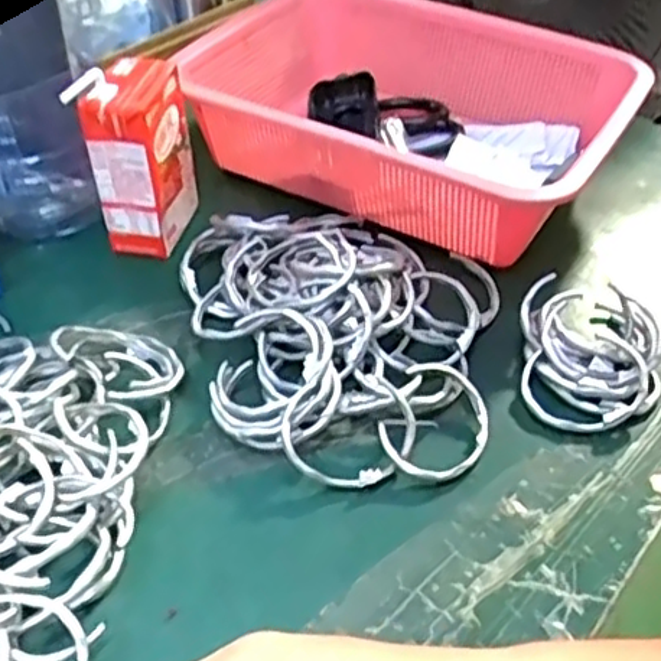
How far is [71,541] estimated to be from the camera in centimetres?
34.4

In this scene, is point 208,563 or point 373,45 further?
point 373,45

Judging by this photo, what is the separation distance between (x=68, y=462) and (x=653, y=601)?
3.156 ft

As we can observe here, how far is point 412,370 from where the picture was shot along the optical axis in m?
0.44

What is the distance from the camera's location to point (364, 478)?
0.40 meters

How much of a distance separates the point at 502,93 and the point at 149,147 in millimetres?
294

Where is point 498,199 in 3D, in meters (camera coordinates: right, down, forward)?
(0.098, -0.076, 0.472)

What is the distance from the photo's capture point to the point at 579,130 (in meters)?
0.59

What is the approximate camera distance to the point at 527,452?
16.68 inches

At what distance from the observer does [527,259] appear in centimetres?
54.1

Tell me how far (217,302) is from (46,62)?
193 mm

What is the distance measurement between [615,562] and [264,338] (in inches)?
8.46

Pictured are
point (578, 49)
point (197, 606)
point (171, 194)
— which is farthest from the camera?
point (578, 49)

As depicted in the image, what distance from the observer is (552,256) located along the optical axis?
54.5 centimetres

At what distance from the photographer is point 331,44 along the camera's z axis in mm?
667

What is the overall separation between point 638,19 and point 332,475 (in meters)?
0.60

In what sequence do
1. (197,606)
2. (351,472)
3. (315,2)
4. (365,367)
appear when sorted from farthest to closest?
(315,2)
(365,367)
(351,472)
(197,606)

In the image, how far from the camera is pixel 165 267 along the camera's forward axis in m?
0.53

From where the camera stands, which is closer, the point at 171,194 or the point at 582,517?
the point at 582,517

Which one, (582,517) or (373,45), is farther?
(373,45)

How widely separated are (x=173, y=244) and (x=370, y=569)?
270 mm

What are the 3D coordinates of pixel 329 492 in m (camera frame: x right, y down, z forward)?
(0.000, 0.081, 0.401)

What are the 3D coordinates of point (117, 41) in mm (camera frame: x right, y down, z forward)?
(-179, -243, 684)
